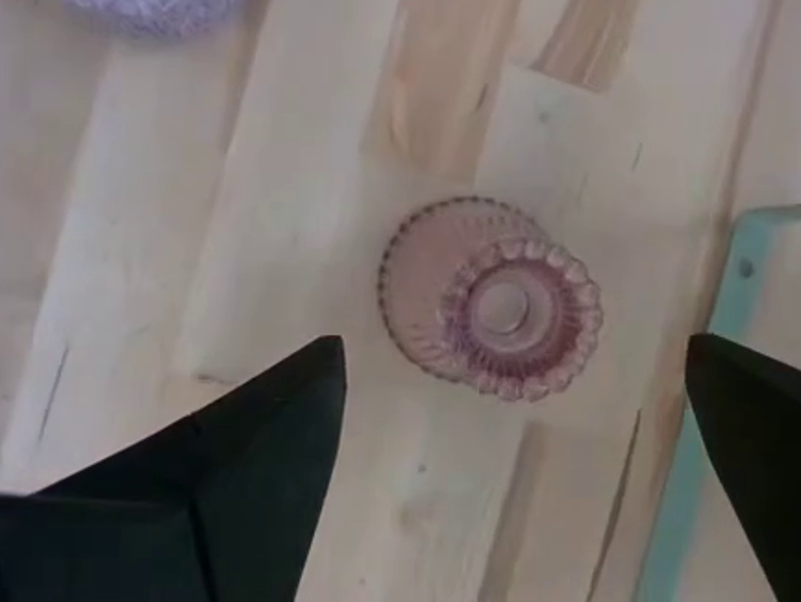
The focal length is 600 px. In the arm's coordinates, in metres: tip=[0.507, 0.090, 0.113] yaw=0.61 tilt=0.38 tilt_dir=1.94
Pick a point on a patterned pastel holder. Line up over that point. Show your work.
Patterned pastel holder: pixel (487, 293)
Where the gripper would land: (503, 343)
Offset right in the picture ≈ -0.004 m
Offset up in the picture ≈ 0.012 m
Picture right, in the arm's axes = (cos(yaw), sin(yaw)) = (cos(0.61), sin(0.61)) = (0.820, 0.573)
Picture up, in the arm's axes = (-sin(yaw), cos(yaw)) = (-0.573, 0.820)
Move = offset right × picture right + offset up × picture up = -0.004 × (0.820, 0.573) + 0.012 × (-0.573, 0.820) = (-0.010, 0.008) m
Goal = tip + move = (0.507, 0.090) + (-0.010, 0.008) = (0.497, 0.098) m
Length of the move = √((-0.010)² + 0.008²) = 0.013 m
Lined up to begin with (within 0.02 m)? 0.013 < 0.02, so yes
